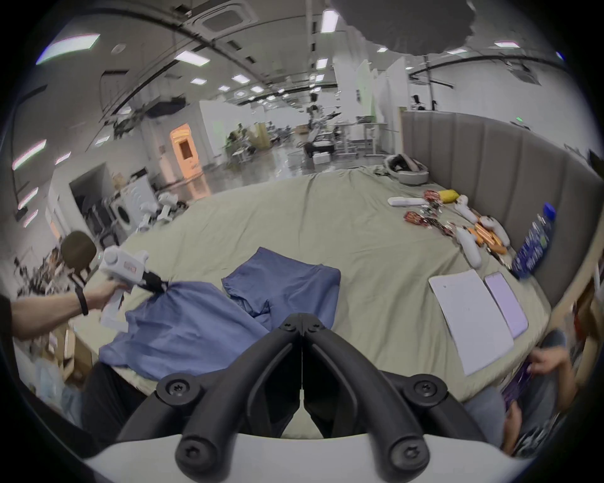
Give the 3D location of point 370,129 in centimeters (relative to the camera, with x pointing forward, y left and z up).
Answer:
(365.2, -167.8, 278.1)

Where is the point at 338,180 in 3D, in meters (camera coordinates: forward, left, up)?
(0.864, -0.187, 0.310)

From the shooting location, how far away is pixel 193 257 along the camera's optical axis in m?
0.532

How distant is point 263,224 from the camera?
617mm

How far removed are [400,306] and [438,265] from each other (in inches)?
6.13

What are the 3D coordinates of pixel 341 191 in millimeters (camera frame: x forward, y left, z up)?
(742, -170, 216)

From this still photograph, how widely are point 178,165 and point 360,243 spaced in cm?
820.0

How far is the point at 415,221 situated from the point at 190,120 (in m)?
8.203

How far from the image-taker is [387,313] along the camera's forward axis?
0.284 metres

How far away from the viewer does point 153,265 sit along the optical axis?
1.757 feet

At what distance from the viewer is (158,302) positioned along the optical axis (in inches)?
14.31

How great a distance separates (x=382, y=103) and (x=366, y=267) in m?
3.925

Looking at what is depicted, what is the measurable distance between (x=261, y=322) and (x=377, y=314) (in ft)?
0.705

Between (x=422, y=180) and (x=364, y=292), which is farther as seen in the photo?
(x=422, y=180)

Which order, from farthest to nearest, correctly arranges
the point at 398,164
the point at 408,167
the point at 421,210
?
1. the point at 398,164
2. the point at 408,167
3. the point at 421,210

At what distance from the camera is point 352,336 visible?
0.870 feet

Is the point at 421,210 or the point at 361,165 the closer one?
the point at 421,210

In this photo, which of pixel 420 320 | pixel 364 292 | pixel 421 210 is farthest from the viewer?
pixel 421 210

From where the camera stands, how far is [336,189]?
771 mm

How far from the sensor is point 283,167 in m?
3.741

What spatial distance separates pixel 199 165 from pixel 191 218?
7049 millimetres

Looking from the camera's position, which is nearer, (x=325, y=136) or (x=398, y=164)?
(x=398, y=164)

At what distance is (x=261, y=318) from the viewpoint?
1.048 ft
